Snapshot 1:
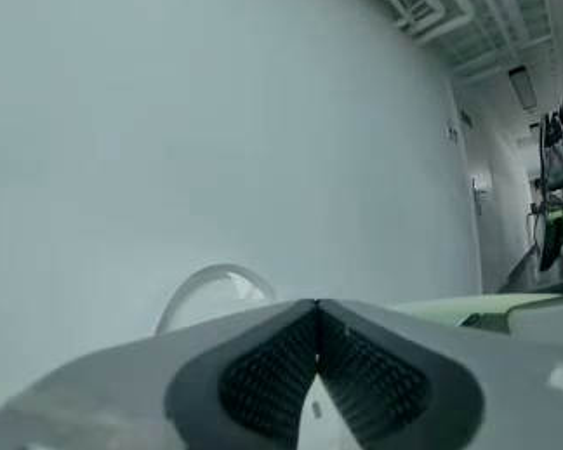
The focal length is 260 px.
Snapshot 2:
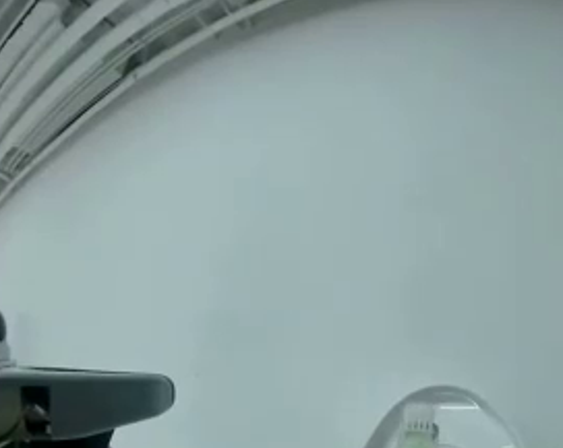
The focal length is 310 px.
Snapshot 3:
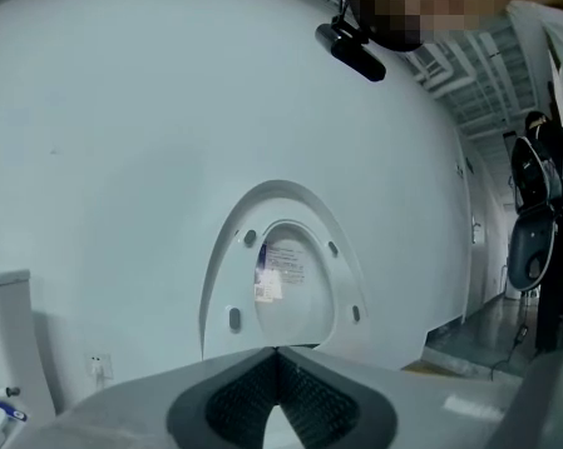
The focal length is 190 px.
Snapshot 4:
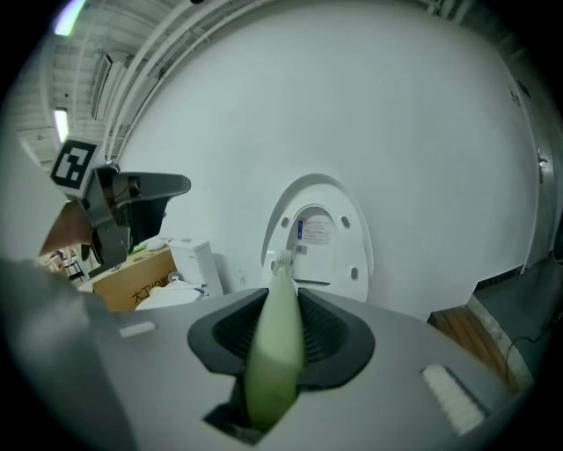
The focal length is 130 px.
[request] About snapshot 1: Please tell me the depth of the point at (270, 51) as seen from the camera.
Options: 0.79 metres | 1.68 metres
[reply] 0.79 metres
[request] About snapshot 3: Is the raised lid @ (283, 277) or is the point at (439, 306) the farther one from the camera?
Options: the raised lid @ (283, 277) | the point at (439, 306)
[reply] the point at (439, 306)
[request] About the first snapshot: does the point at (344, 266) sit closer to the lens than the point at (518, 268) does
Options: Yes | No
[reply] Yes
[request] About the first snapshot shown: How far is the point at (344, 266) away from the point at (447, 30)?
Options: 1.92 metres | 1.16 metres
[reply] 1.92 metres
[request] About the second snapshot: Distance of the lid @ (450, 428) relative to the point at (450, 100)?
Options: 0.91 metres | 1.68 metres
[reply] 0.91 metres
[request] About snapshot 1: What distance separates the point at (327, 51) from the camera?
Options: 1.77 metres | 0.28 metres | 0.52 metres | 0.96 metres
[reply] 0.96 metres
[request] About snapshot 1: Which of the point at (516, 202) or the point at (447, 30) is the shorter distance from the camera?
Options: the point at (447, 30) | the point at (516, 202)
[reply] the point at (447, 30)
